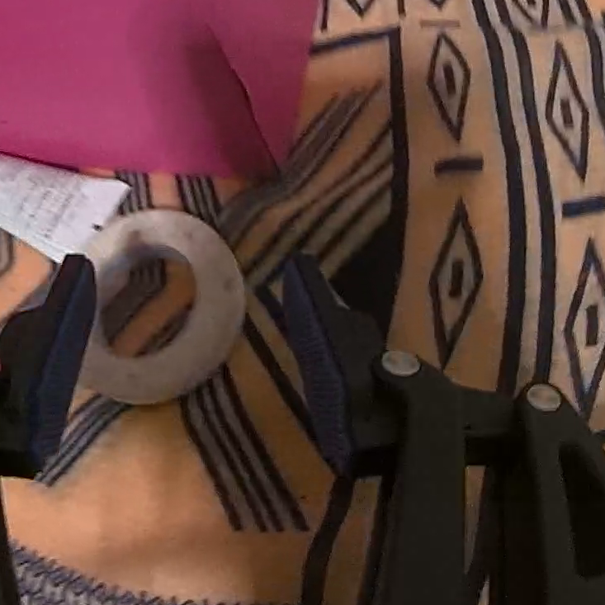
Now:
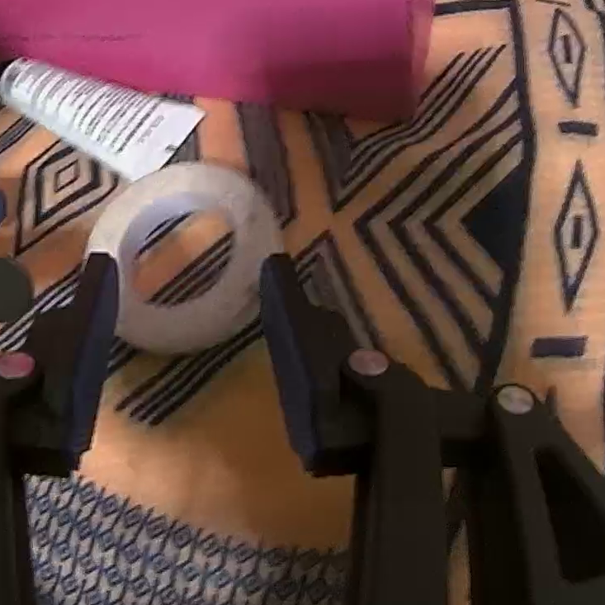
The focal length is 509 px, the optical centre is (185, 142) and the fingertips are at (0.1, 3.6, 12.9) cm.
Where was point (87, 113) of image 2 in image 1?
[14, 195]
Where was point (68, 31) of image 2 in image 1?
out of view
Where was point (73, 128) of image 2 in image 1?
[2, 211]
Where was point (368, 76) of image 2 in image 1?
[221, 141]
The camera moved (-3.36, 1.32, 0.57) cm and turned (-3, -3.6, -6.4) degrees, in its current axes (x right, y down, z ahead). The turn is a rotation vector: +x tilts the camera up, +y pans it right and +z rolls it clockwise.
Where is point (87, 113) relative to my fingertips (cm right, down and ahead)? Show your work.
Same point in image 1: (14, 195)
Lens distortion: too large to triangulate
Depth by eye ≈ 18.8 cm
Right of the camera = (x − centre x) × depth ÷ focal length = (87 − 185) × 18.8 ÷ 509 = -3.6 cm
Down from the camera = (y − centre y) × depth ÷ focal length = (113 − 142) × 18.8 ÷ 509 = -1.1 cm
Offset = (right, down, depth) − fingertips = (-3.6, -1.1, 18.8) − (0.1, 3.6, 12.9) = (-3.7, -4.7, 5.9) cm
Between the fingers? no
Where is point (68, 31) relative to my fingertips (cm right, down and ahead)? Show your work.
Same point in image 1: out of view, so can't triangulate
Depth by eye ≈ 19.3 cm
Right of the camera ≈ -4.6 cm
Down from the camera ≈ -4.3 cm
Offset = (right, down, depth) − fingertips = (-4.6, -4.3, 19.3) − (0.1, 3.6, 12.9) = (-4.7, -7.9, 6.4) cm
Between the fingers? no
